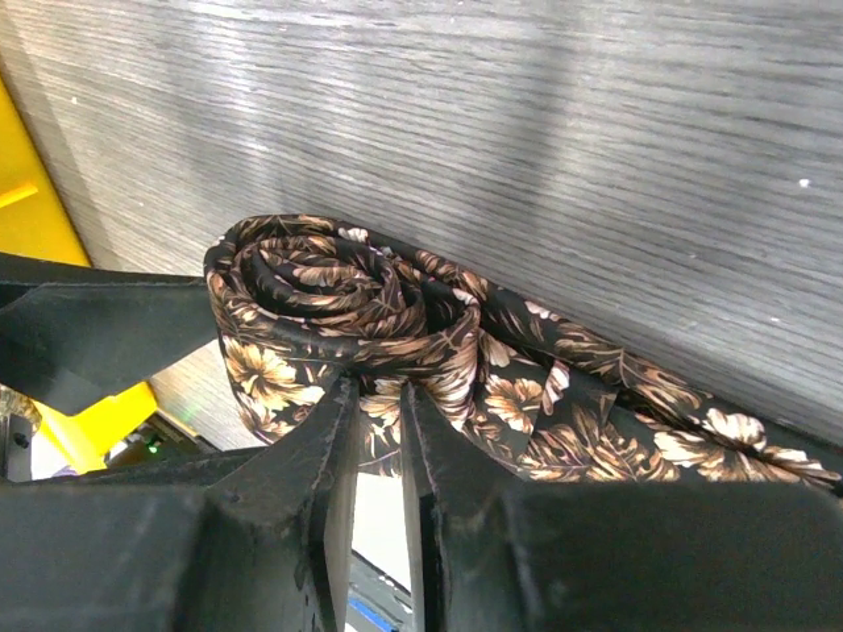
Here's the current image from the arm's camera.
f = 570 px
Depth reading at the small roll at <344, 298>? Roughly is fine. Roughly 14 centimeters from the viewpoint.
